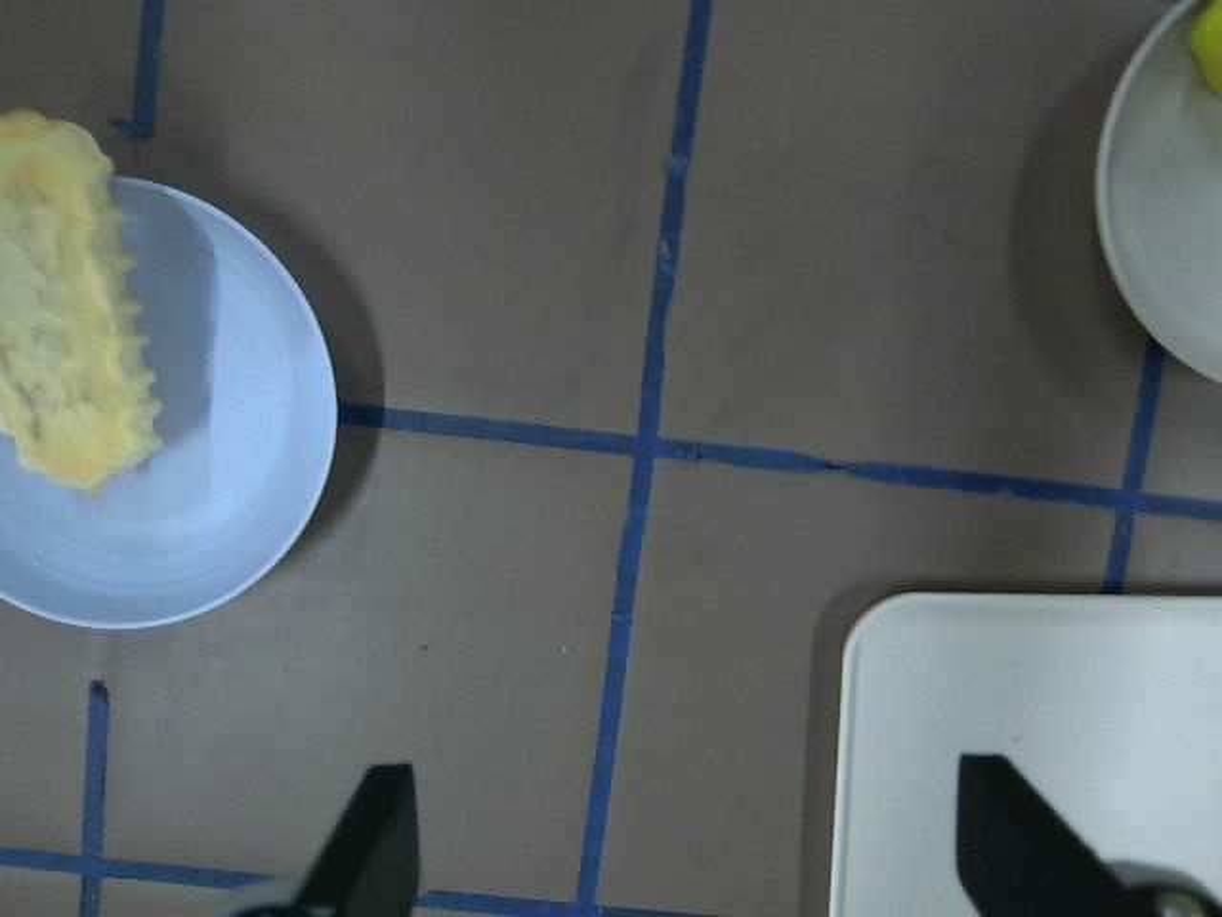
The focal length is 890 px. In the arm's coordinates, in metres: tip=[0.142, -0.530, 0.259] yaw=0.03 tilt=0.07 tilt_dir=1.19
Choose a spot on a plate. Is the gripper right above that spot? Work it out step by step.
Plate: pixel (193, 524)
Spot straight below the gripper: (626, 556)
Offset right in the image ≈ -0.202 m
Offset up in the image ≈ 0.020 m
Image right, in the arm's axes = (cos(yaw), sin(yaw)) = (cos(0.03), sin(0.03)) = (1.000, 0.030)
Image up, in the arm's axes = (-sin(yaw), cos(yaw)) = (-0.030, 1.000)
Move = offset right × image right + offset up × image up = -0.202 × (1.000, 0.030) + 0.020 × (-0.030, 1.000) = (-0.203, 0.014) m
New position = tip + move = (0.142, -0.530) + (-0.203, 0.014) = (-0.061, -0.516) m
Distance to move = √((-0.203)² + 0.014²) = 0.203 m
Lined up (within 0.02 m)? 0.203 ≥ 0.02, so no
